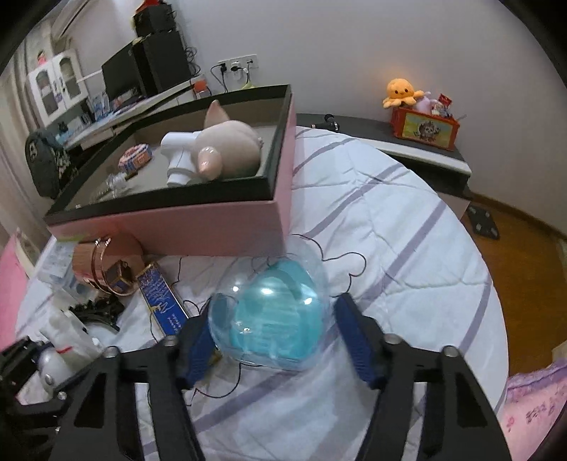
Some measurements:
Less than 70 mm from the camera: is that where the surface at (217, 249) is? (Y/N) N
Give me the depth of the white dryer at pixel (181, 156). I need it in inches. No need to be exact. Around 6 in
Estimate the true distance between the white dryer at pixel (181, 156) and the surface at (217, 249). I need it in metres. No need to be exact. Around 0.09 m
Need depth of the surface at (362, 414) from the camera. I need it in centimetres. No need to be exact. Around 8 cm
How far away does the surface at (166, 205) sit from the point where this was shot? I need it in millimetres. Around 113 mm
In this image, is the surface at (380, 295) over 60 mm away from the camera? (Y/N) Y
